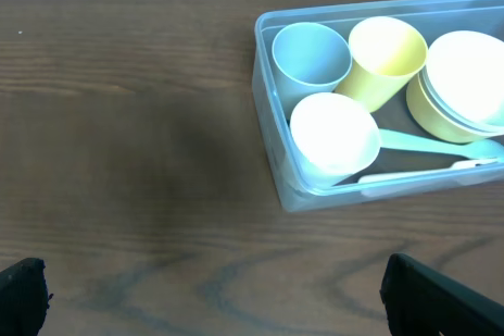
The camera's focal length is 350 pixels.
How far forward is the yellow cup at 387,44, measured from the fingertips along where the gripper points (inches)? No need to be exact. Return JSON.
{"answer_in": 12}

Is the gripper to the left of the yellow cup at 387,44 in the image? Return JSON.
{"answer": true}

